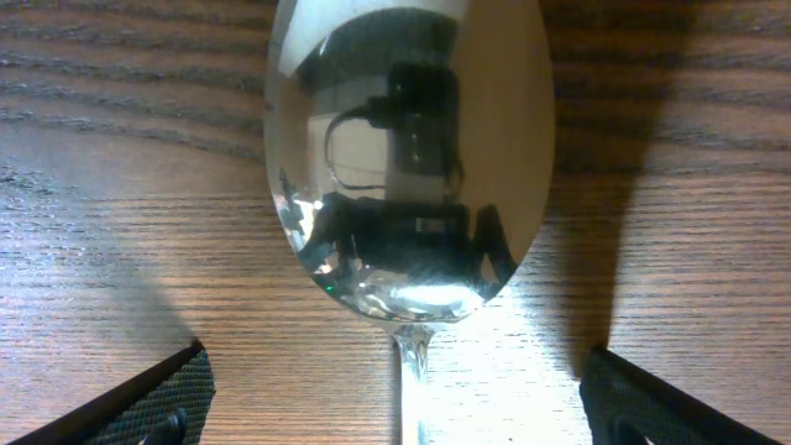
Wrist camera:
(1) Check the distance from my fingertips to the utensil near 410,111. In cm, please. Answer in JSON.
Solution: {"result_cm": 6.4}
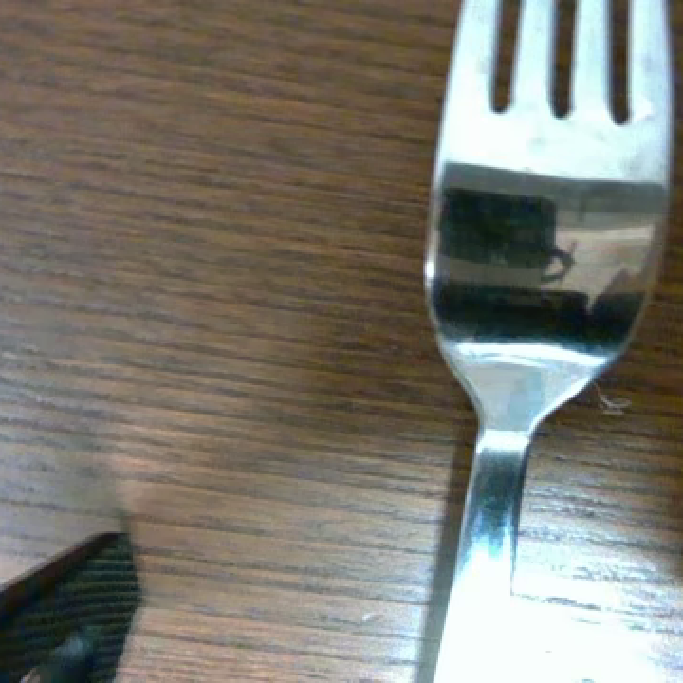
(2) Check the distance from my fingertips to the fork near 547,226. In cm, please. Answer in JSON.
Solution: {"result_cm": 5.6}
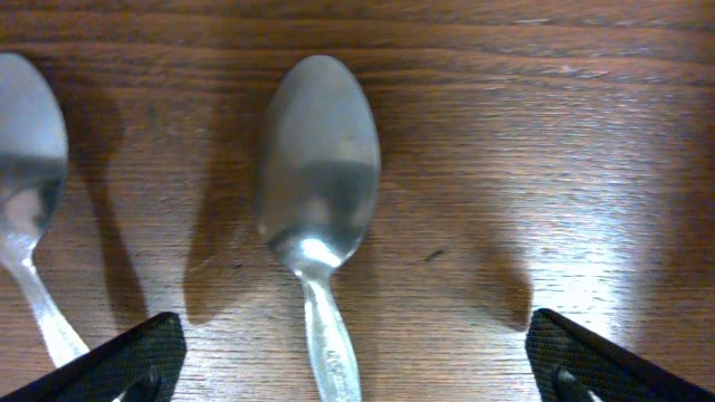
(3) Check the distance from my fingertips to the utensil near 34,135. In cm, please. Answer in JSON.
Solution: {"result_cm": 8.5}
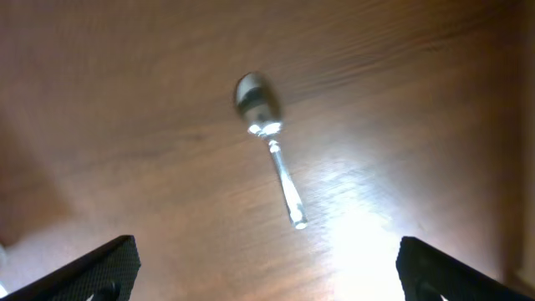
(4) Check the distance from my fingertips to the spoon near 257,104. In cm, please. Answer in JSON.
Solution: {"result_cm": 20.4}
